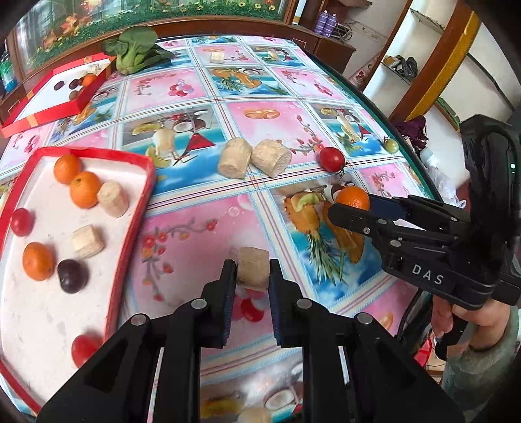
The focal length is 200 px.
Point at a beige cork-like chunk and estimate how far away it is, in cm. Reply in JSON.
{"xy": [253, 267], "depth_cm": 10.9}
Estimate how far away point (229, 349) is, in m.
0.126
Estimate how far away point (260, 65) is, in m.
0.347
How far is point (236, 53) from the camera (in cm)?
36.8
